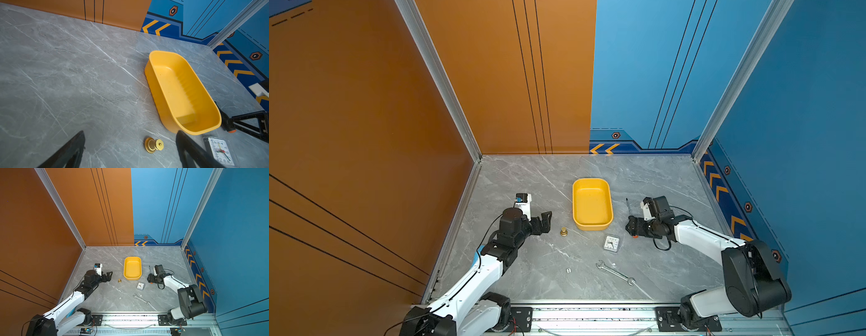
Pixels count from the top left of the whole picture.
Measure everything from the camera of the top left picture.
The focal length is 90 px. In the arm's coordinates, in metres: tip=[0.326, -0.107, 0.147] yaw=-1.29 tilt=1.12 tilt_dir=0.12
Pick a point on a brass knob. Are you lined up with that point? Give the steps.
Brass knob: pixel (154, 144)
Going straight down, the gripper lands at: (111, 147)
Error right in the image ≈ 0.080 m
Error up in the image ≈ 0.002 m
Image right, in the arm's axes = (cos(yaw), sin(yaw)) = (cos(-1.29), sin(-1.29)) = (0.277, -0.961)
Image up, in the arm's axes = (-sin(yaw), cos(yaw)) = (0.961, 0.277)
Move = error right × image right + error up × image up = 0.080 × (0.277, -0.961) + 0.002 × (0.961, 0.277) = (0.024, -0.076) m
New position = tip + move = (0.326, -0.107) + (0.024, -0.076) = (0.350, -0.183) m
Distance to move = √(0.024² + (-0.076)²) = 0.080 m
Lined up (within 0.02 m)? 0.080 ≥ 0.02, so no
